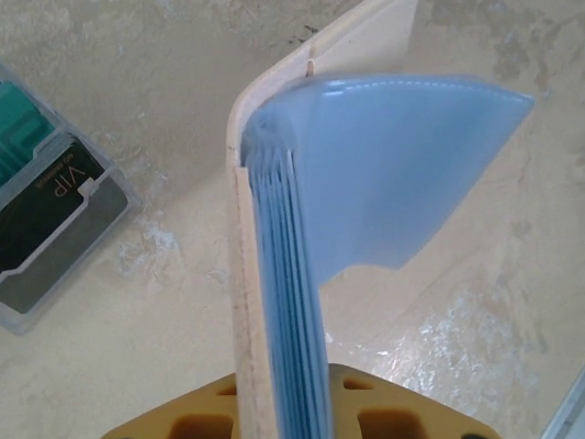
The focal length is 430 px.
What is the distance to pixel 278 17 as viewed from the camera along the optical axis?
357mm

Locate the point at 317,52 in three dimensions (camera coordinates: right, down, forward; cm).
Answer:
(0.6, -3.7, 9.4)

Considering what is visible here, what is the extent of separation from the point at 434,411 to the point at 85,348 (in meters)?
0.239

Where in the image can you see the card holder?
(364,45)

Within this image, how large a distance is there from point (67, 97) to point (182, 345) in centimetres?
18.2

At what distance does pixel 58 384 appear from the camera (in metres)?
0.242

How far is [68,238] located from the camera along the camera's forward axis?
0.781 feet

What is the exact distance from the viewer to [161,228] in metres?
0.284

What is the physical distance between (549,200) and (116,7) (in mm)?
407

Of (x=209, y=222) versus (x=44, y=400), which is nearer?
(x=44, y=400)

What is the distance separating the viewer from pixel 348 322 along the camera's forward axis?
309 millimetres

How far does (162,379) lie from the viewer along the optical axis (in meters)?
0.261

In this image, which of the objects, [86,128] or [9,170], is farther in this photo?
[86,128]

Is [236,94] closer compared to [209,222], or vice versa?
[209,222]

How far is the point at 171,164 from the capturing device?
29.7 centimetres

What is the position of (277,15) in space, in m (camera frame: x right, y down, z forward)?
(-0.013, -0.169, 0.357)

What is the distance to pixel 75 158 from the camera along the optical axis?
0.763 feet

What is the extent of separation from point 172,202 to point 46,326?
0.107 m
